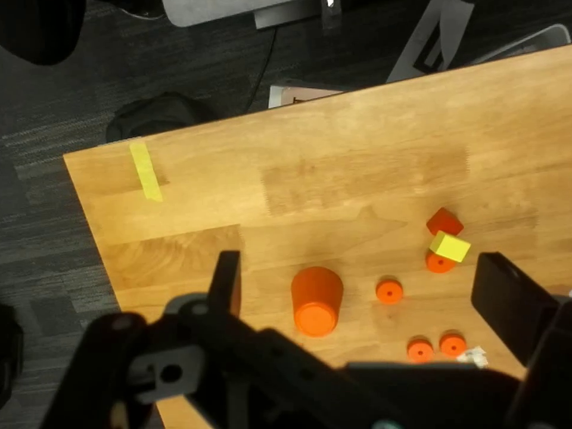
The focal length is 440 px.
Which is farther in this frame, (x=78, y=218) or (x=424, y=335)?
(x=78, y=218)

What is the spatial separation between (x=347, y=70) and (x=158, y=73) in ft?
1.892

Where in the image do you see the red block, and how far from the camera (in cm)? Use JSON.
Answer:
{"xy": [443, 221], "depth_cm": 57.6}

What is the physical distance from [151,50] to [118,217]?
0.852m

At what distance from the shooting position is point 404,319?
656 mm

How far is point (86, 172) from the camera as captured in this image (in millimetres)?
630

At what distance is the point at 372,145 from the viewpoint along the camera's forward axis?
574 millimetres

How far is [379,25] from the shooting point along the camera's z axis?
4.031ft

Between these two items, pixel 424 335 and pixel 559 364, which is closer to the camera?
pixel 559 364

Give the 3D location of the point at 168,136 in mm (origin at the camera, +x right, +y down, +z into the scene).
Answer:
(-162, -108, 600)

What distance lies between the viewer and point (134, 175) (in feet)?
2.044

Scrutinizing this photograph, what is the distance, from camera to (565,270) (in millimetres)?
605

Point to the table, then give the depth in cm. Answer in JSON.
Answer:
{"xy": [357, 185], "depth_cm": 59.4}

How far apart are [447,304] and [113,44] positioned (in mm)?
1211

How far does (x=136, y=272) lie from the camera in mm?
675

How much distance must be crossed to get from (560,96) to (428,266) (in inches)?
10.37

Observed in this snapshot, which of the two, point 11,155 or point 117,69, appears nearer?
point 117,69

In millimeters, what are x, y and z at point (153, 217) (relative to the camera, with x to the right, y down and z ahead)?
(-196, 4, 641)

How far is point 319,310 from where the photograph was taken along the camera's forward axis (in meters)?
0.566
